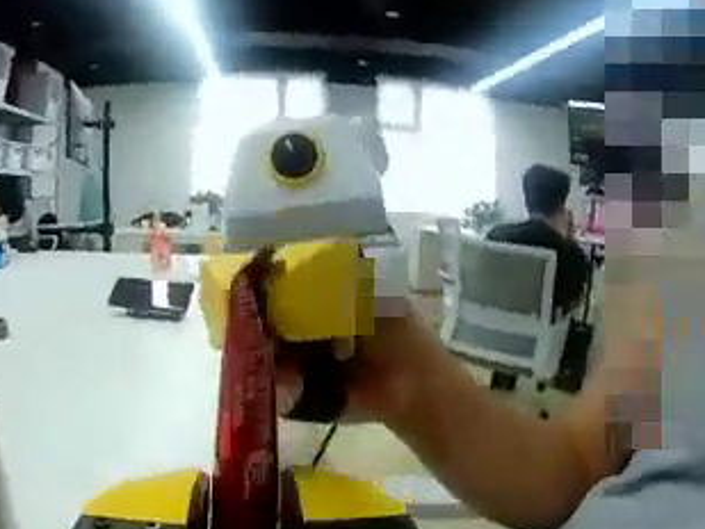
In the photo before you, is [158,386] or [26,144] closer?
[158,386]

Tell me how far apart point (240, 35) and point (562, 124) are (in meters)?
3.878

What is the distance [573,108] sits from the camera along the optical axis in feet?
8.119

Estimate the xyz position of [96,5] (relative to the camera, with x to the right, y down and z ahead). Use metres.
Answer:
(-1.953, -2.090, 3.044)

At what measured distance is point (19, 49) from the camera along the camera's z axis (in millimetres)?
3460

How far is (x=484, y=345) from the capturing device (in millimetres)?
2232

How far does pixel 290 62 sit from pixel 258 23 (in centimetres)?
99.0

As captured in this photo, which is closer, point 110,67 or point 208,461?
point 208,461

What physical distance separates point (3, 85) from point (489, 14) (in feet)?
13.641

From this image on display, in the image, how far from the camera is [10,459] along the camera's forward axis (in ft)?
1.041

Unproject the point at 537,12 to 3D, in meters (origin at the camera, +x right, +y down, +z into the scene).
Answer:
(1.666, -2.075, 3.488)

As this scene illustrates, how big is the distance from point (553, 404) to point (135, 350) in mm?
2400

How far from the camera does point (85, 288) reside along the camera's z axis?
107.3 cm

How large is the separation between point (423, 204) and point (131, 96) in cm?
343.3

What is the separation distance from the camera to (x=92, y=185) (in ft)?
6.839

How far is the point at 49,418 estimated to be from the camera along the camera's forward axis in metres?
0.411

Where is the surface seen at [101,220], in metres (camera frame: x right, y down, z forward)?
(-1.224, -0.217, 2.133)

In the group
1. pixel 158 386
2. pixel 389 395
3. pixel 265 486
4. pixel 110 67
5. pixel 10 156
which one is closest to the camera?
pixel 265 486

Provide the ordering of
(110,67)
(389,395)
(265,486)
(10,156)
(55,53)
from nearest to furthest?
1. (265,486)
2. (389,395)
3. (10,156)
4. (55,53)
5. (110,67)

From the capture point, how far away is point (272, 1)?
136.72 inches

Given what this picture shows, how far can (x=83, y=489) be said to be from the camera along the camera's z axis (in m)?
0.308

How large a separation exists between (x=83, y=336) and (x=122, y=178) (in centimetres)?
462.1

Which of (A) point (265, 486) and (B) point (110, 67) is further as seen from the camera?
(B) point (110, 67)
